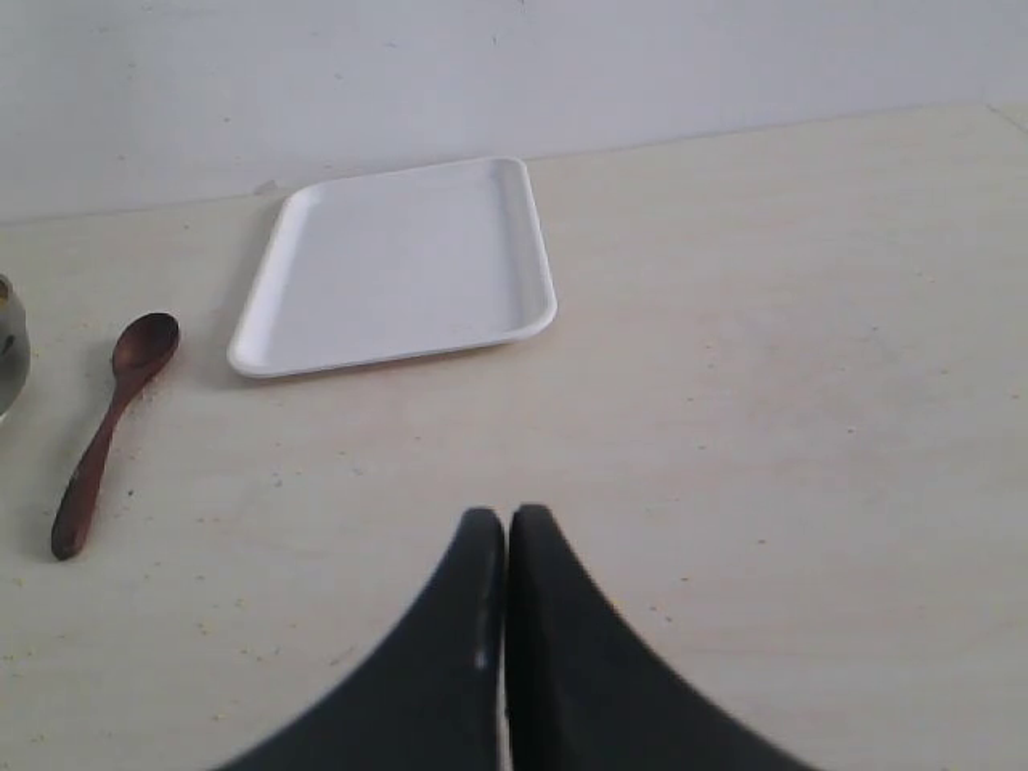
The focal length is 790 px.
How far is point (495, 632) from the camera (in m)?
0.084
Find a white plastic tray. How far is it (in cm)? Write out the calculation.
Position in the image: (420, 261)
Edge pixels: (254, 286), (541, 244)
Size in pixels = √((541 - 254)² + (286 - 244)²) = 290 px
Real size ≈ 19.3 cm
Distance from the camera = focal length × real size / size in pixels = 790 × 19.3 / 290 = 52.6 cm
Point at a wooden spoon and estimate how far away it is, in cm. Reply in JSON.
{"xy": [148, 344], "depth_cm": 49.0}
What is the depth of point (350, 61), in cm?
61.3
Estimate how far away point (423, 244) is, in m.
0.560
